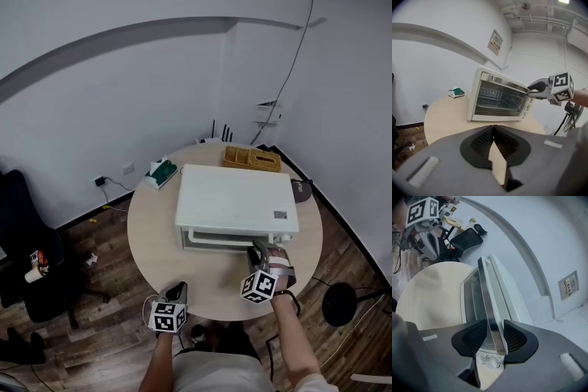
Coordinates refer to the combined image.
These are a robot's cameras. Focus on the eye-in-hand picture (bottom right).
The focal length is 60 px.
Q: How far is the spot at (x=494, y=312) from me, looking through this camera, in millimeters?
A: roughly 114 mm
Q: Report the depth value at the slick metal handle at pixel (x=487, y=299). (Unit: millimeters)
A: roughly 128 mm
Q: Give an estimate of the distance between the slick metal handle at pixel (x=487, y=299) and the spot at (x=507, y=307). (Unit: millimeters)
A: roughly 51 mm
